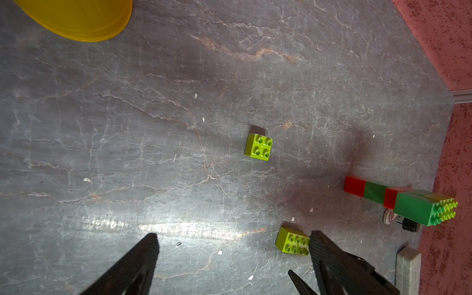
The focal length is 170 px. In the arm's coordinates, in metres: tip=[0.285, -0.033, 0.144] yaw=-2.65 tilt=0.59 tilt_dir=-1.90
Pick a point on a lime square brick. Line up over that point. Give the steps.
Lime square brick: at (258, 143)
Where the gripper would land: (189, 180)
Error right in the picture: about 0.091 m
Error up in the picture: about 0.043 m
Picture right, in the arm's axes = (cos(yaw), sin(yaw)) = (cos(-2.65), sin(-2.65)) = (-0.882, -0.472)
Picture up, in the arm's axes = (-sin(yaw), cos(yaw)) = (0.472, -0.882)
Move = error right * picture right + error up * picture up = 0.091 * (-0.882, -0.472) + 0.043 * (0.472, -0.882) = (-0.060, -0.081) m
Target = tip + move = (0.285, -0.033) + (-0.060, -0.081) = (0.225, -0.114) m
Distance to move = sqrt((-0.060)^2 + (-0.081)^2) = 0.101 m
Lined up before the move (within 0.02 m)? 0.101 >= 0.02, so no
